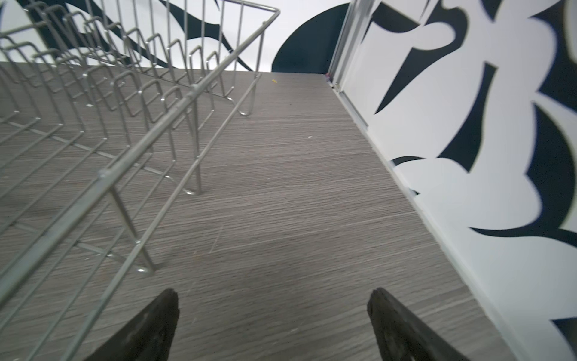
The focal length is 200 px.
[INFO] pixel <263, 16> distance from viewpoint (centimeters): 37
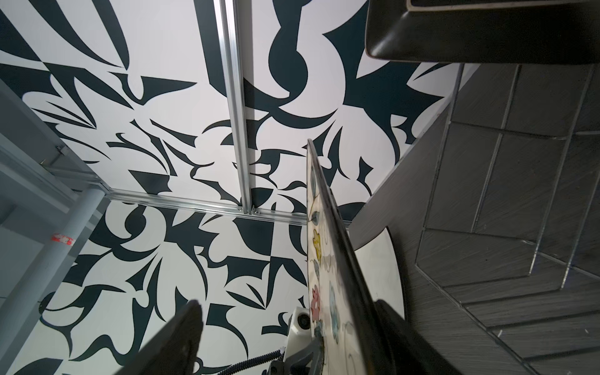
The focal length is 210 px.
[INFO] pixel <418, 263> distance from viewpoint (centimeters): 41
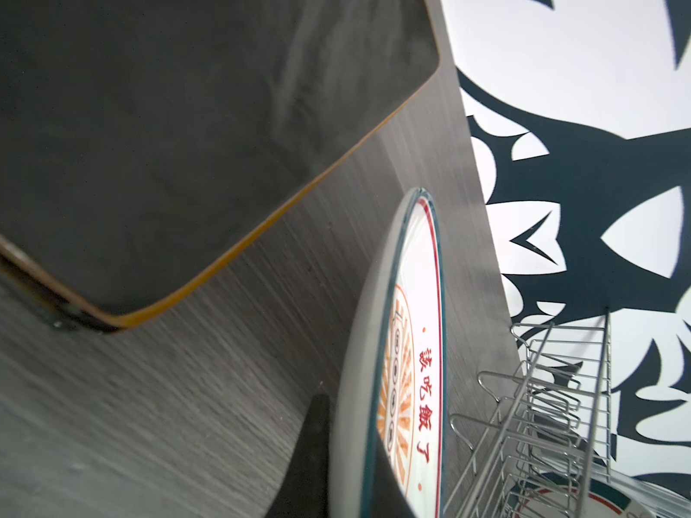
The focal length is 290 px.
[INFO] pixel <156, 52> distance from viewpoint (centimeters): 7
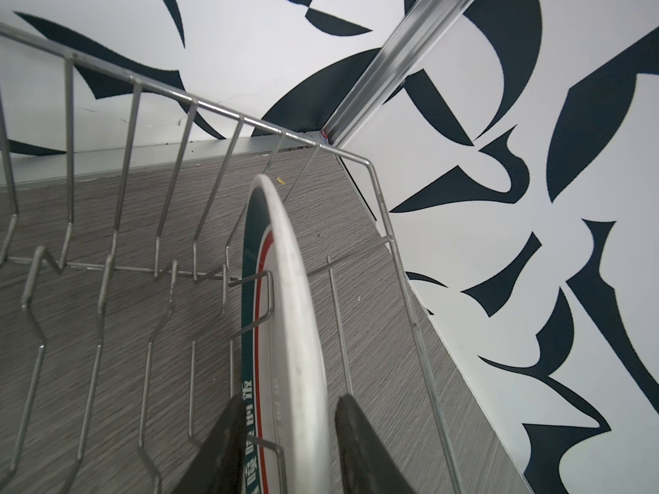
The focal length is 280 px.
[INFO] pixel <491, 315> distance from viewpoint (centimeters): 40
